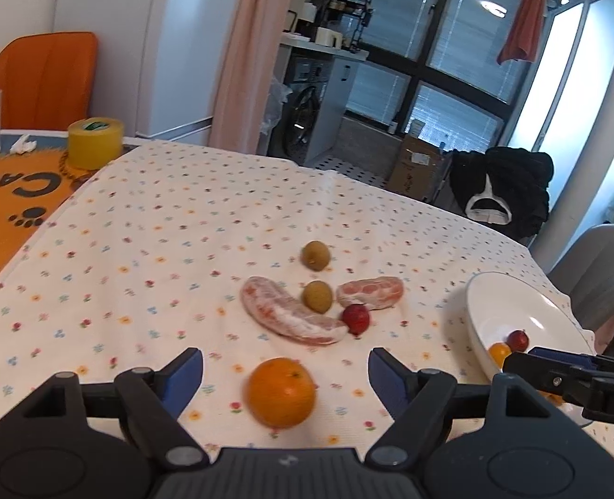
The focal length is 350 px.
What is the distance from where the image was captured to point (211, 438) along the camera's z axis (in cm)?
17.5

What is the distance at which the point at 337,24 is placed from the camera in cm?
238.2

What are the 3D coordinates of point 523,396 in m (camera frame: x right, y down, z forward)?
(0.059, 0.038, 0.074)

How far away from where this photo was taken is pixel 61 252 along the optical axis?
0.809 feet

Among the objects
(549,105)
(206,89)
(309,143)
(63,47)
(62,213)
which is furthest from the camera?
(309,143)

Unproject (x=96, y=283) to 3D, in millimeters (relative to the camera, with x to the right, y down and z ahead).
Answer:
(-161, 24, 232)

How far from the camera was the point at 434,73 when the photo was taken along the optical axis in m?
2.353

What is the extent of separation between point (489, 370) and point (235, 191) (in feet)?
1.110

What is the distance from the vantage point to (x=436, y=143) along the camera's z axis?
8.630 ft

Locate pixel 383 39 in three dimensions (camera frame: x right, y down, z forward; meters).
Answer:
(0.628, -1.690, 2.399)

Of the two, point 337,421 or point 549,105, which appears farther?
point 549,105

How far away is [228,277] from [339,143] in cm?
269.4

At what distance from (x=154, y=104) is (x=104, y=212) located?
0.678 metres

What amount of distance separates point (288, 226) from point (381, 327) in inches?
5.85

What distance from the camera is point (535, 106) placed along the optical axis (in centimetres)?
181.8

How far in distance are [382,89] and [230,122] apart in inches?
74.16

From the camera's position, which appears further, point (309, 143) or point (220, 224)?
point (309, 143)

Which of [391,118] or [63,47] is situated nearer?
[63,47]

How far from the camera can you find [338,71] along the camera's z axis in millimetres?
2087

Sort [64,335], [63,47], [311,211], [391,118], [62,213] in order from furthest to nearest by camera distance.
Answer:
[391,118], [63,47], [311,211], [62,213], [64,335]

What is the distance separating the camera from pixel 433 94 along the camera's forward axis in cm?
246.4

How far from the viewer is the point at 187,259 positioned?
294 millimetres

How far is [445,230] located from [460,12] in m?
2.569
